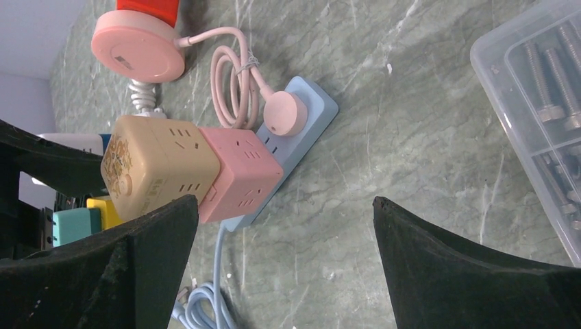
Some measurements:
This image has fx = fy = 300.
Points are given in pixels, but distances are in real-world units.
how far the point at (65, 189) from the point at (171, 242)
About 21 centimetres.
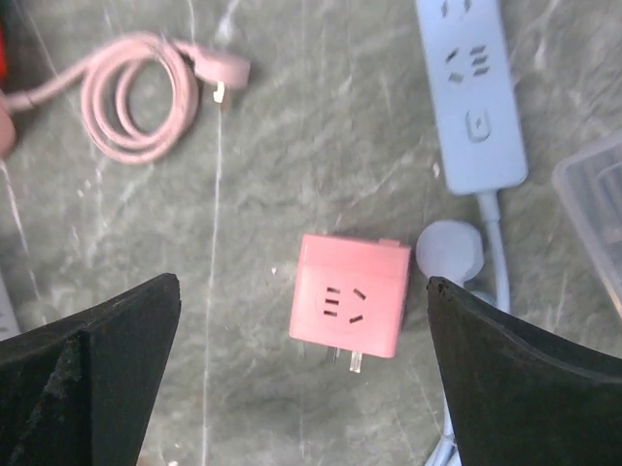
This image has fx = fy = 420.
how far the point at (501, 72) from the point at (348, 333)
About 17 centimetres.
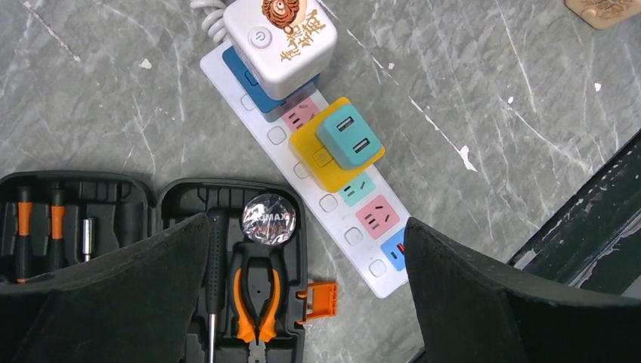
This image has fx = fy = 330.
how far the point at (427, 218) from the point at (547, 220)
About 15 centimetres.
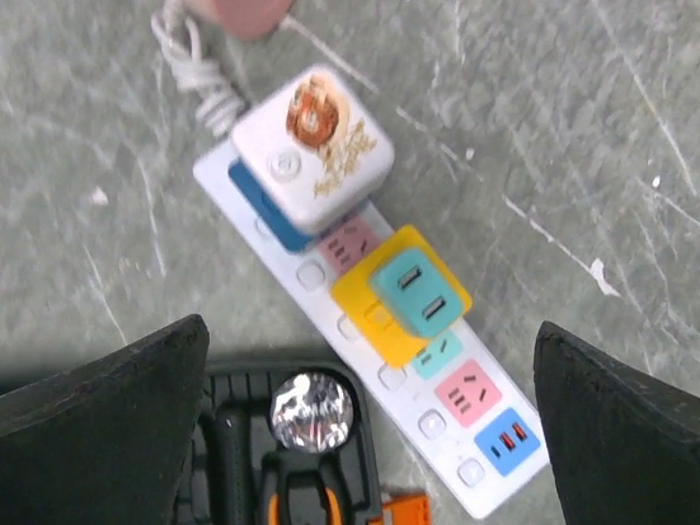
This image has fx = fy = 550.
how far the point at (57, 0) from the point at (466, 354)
About 37 centimetres.
